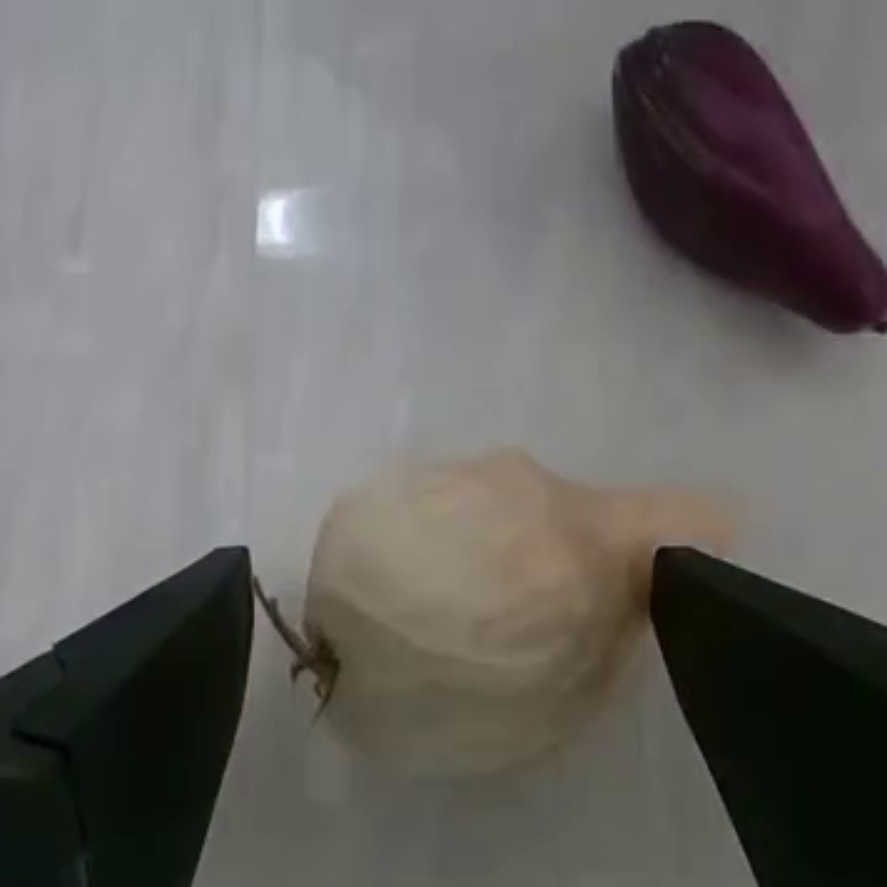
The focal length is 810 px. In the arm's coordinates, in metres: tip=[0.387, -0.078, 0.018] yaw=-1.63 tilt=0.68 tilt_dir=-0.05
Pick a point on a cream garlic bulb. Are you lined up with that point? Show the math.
Cream garlic bulb: pixel (467, 614)
Going straight down, the gripper lands at: (455, 597)
Gap right in the image ~ 0.000 m
Gap up in the image ~ -0.004 m
Image right, in the arm's axes = (cos(yaw), sin(yaw)) = (cos(-1.63), sin(-1.63)) = (-0.059, -0.998)
Image up, in the arm's axes = (-sin(yaw), cos(yaw)) = (0.998, -0.059)
Move = gap right * image right + gap up * image up = 0.000 * (-0.059, -0.998) + (-0.004) * (0.998, -0.059) = (-0.004, 0.000) m
Goal = tip + move = (0.387, -0.078) + (-0.004, 0.000) = (0.383, -0.078) m
Distance to move = sqrt((-0.004)**2 + 0.000**2) = 0.004 m
Lined up (within 0.02 m)? 0.004 < 0.02, so yes
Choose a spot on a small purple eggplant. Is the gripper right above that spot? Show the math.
Small purple eggplant: pixel (746, 170)
Going straight down, the gripper lands at: (455, 597)
Gap right in the image ~ 0.045 m
Gap up in the image ~ 0.063 m
Image right, in the arm's axes = (cos(yaw), sin(yaw)) = (cos(-1.63), sin(-1.63)) = (-0.059, -0.998)
Image up, in the arm's axes = (-sin(yaw), cos(yaw)) = (0.998, -0.059)
Move = gap right * image right + gap up * image up = 0.045 * (-0.059, -0.998) + 0.063 * (0.998, -0.059) = (0.060, -0.049) m
Goal = tip + move = (0.387, -0.078) + (0.060, -0.049) = (0.447, -0.127) m
Distance to move = sqrt(0.060**2 + (-0.049)**2) = 0.077 m
Lined up (within 0.02 m)? 0.077 >= 0.02, so no
